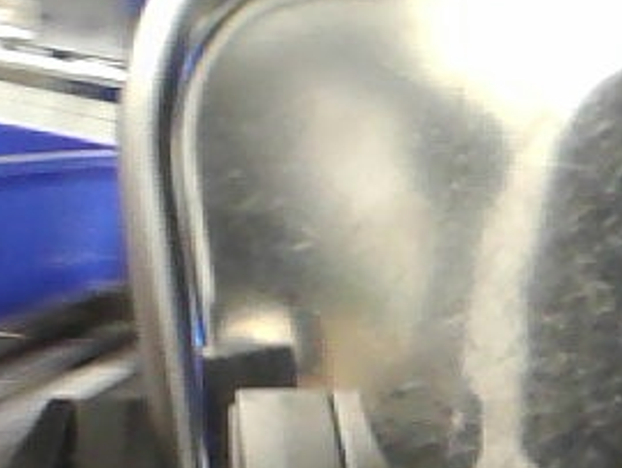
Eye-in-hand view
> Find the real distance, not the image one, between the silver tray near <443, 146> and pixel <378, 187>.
0.5 in
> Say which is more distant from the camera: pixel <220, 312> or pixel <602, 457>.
pixel <602, 457>
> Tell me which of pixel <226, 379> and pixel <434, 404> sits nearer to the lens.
pixel <226, 379>
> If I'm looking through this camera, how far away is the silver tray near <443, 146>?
5.9 in
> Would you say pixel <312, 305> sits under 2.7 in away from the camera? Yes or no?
no
